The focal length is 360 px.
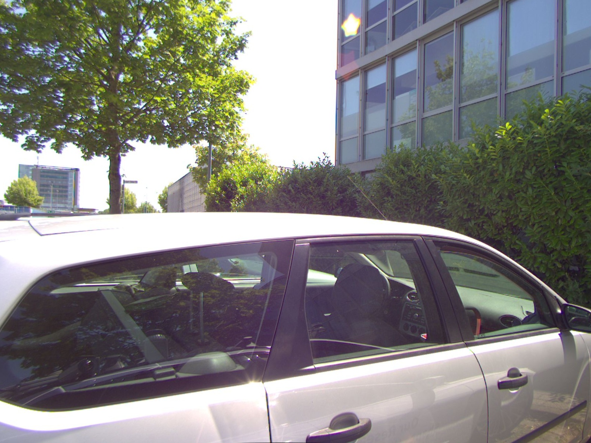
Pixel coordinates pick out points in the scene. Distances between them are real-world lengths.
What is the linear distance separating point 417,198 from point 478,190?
176cm

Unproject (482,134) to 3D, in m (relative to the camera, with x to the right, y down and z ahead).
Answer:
(2.69, -1.21, 5.33)

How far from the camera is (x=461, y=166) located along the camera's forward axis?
5652 millimetres

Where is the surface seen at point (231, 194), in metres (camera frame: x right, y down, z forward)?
(-2.26, -0.90, 12.70)

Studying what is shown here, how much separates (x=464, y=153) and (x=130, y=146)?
25.3 ft

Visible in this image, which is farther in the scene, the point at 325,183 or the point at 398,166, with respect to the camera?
the point at 325,183

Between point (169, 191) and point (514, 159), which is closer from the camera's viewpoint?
point (514, 159)

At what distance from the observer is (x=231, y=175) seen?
1297 centimetres

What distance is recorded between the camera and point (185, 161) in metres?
19.4

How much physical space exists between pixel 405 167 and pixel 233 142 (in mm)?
13131

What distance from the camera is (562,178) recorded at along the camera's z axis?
4.61 m

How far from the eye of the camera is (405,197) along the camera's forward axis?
23.6 feet

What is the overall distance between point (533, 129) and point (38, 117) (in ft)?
31.4

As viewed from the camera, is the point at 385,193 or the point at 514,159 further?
the point at 385,193

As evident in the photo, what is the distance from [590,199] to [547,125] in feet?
3.37

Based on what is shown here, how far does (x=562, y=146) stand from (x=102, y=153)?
9528mm

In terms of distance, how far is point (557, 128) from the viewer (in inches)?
184

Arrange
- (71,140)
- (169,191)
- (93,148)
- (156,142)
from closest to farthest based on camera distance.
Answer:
(93,148)
(71,140)
(156,142)
(169,191)

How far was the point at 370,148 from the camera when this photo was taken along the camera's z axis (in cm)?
1280

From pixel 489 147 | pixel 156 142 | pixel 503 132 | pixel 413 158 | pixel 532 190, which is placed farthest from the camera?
pixel 156 142

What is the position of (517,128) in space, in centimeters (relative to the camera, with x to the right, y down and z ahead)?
(302, -121, 505)

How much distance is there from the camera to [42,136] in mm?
9708

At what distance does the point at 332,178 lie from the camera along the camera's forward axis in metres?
9.17
